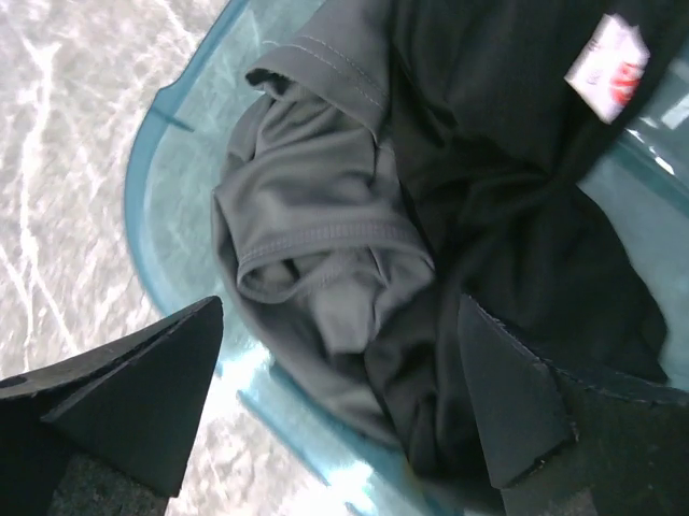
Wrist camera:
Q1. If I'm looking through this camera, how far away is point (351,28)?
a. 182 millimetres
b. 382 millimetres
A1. a. 182 millimetres

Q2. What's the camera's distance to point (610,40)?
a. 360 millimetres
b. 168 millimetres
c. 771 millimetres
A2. b. 168 millimetres

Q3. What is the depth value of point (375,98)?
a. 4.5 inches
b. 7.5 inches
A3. b. 7.5 inches

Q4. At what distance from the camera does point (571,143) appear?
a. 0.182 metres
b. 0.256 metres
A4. a. 0.182 metres

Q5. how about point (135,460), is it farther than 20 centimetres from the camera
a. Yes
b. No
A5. b. No

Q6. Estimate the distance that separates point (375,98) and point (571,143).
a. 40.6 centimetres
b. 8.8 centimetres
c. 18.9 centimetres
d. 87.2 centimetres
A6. b. 8.8 centimetres

